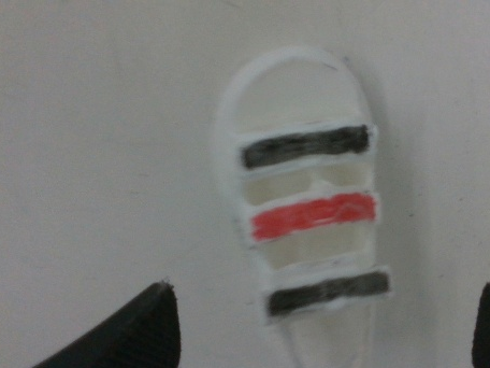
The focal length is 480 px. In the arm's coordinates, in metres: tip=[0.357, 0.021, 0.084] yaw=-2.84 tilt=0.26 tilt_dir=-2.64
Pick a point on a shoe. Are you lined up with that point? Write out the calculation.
Shoe: at (307, 221)
Where the gripper would land: (298, 278)
Offset right in the image ≈ 0.004 m
Offset up in the image ≈ 0.017 m
Image right, in the arm's axes = (cos(yaw), sin(yaw)) = (cos(-2.84), sin(-2.84)) = (-0.955, -0.297)
Image up, in the arm's axes = (-sin(yaw), cos(yaw)) = (0.297, -0.955)
Move = offset right × image right + offset up × image up = 0.004 × (-0.955, -0.297) + 0.017 × (0.297, -0.955) = (0.001, -0.017) m
Goal = tip + move = (0.357, 0.021) + (0.001, -0.017) = (0.358, 0.004) m
Distance to move = √(0.001² + (-0.017)²) = 0.017 m
Lined up (within 0.02 m)? 0.017 < 0.02, so yes
